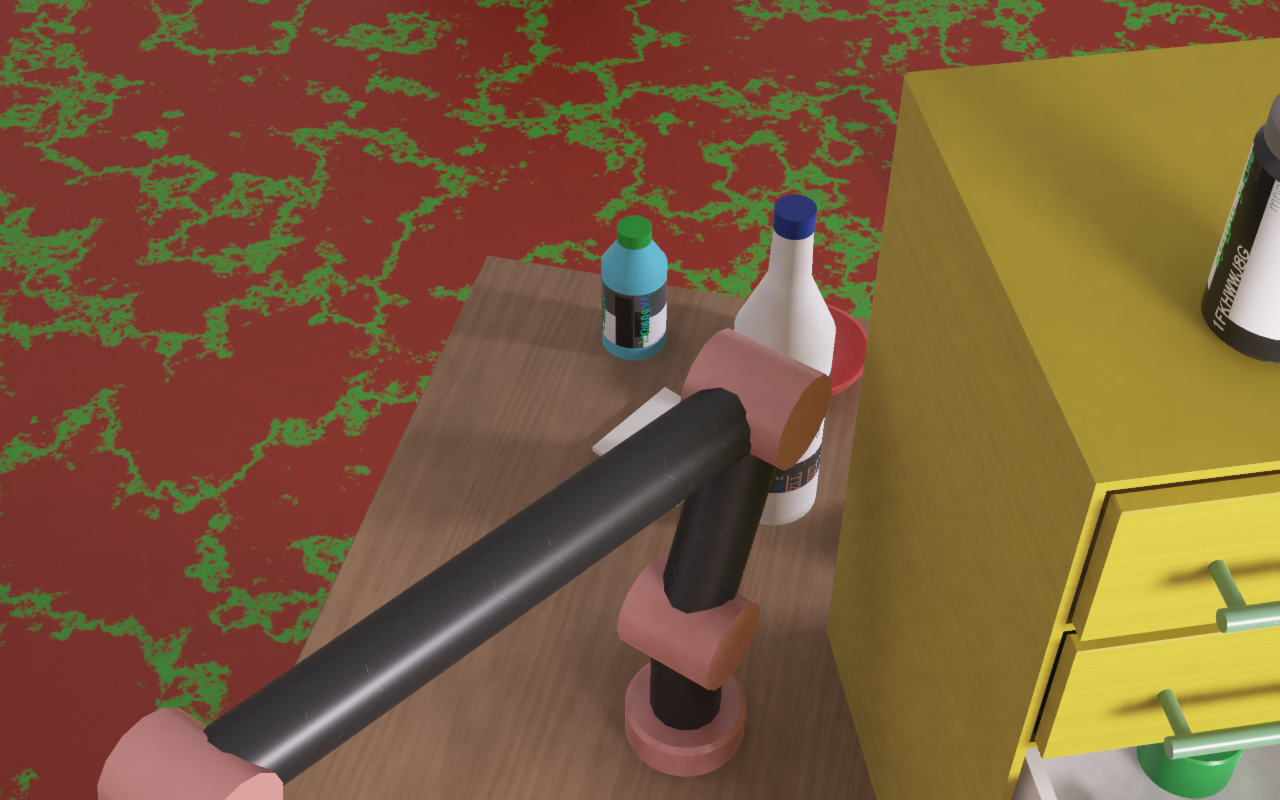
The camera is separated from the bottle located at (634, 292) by 1.45 m.
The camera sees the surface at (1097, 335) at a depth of 0.79 m.
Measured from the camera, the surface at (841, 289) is 2.78 m away.
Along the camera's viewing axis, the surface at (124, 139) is 3.05 m out.
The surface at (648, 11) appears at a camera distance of 3.35 m.
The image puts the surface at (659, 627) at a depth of 1.12 m.
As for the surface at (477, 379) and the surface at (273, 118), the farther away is the surface at (273, 118).
